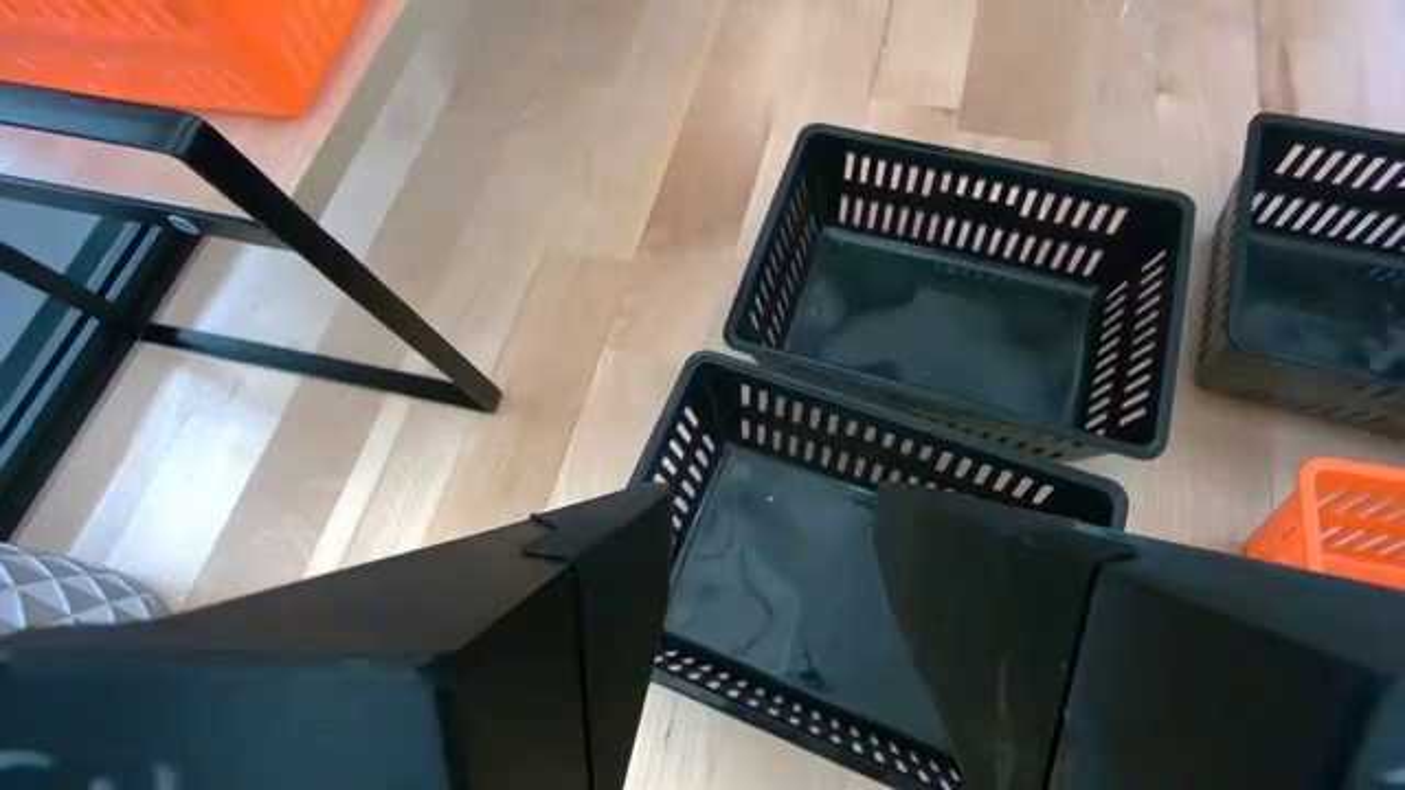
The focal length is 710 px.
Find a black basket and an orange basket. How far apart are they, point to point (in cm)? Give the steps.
Black basket: at (773, 453), depth ≈ 30.9 cm
Orange basket: at (235, 55), depth ≈ 18.5 cm
Offset across the image ≈ 19.0 cm
Depth offset = 30.9 - 18.5 = 12.4 cm
Total distance = √(offset across the image² + depth offset²) = √(19.0² + 12.4²) = 22.7 cm
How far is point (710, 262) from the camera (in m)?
0.352
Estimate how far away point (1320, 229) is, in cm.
31.2
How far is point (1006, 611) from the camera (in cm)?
7.4
